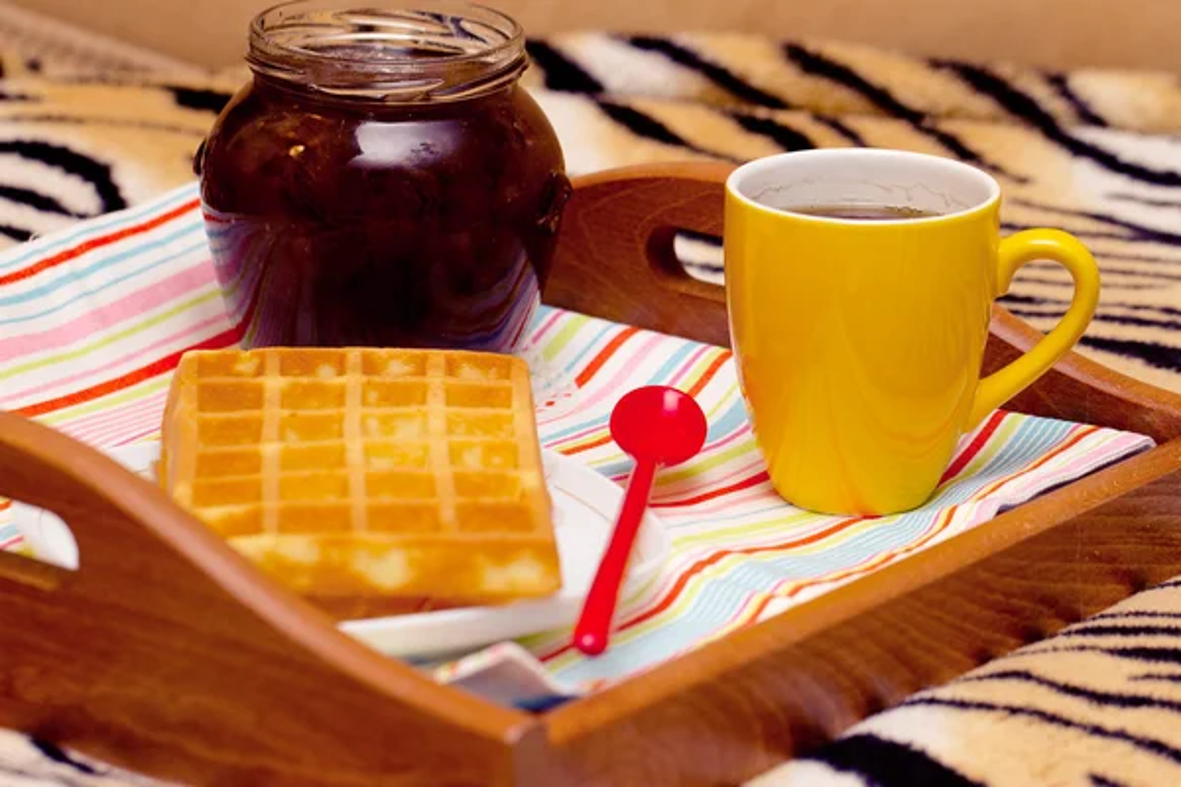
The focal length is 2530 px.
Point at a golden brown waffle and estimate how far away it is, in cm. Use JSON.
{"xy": [365, 471], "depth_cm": 69.3}
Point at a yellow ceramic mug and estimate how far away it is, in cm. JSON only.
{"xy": [874, 319], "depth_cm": 71.6}
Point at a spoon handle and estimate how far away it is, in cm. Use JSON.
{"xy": [615, 563], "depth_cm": 67.1}
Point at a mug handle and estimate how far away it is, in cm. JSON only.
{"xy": [1061, 331], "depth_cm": 74.9}
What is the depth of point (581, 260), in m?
0.896
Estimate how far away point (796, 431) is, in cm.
74.7
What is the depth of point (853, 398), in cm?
73.1
